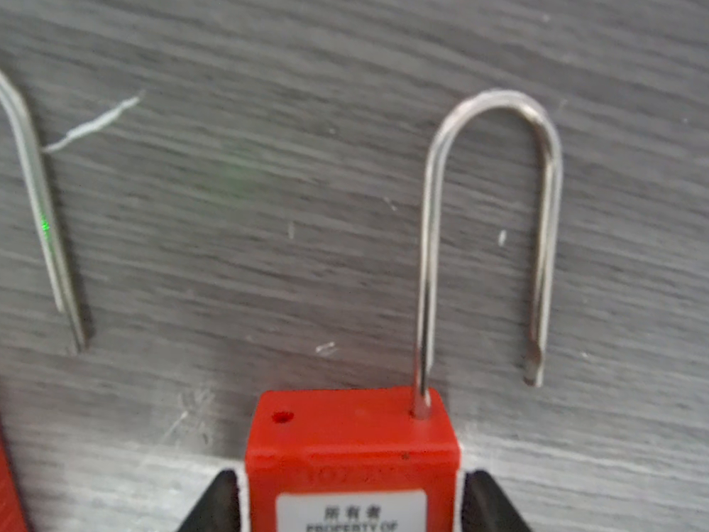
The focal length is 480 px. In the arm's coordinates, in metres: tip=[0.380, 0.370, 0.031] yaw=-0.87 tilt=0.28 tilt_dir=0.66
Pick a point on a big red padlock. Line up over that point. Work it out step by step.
Big red padlock: pixel (351, 457)
Going straight down, the gripper lands at: (351, 493)
Gap right in the image ≈ 0.001 m
Gap up in the image ≈ 0.015 m
Image right, in the arm's axes = (cos(yaw), sin(yaw)) = (cos(-0.87), sin(-0.87)) = (0.645, -0.764)
Image up, in the arm's axes = (-sin(yaw), cos(yaw)) = (0.764, 0.645)
Move = gap right × image right + gap up × image up = 0.001 × (0.645, -0.764) + 0.015 × (0.764, 0.645) = (0.012, 0.009) m
New position = tip + move = (0.380, 0.370) + (0.012, 0.009) = (0.392, 0.379) m
Length of the move = √(0.012² + 0.009²) = 0.015 m
Lined up to begin with (within 0.02 m)? 0.015 < 0.02, so yes
